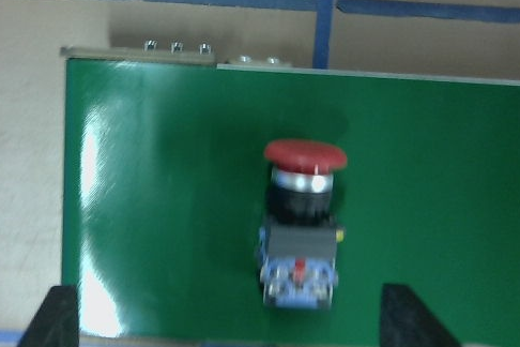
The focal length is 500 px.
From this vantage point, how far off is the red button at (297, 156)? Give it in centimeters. approximately 24.5cm
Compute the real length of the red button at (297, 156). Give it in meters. approximately 0.041m
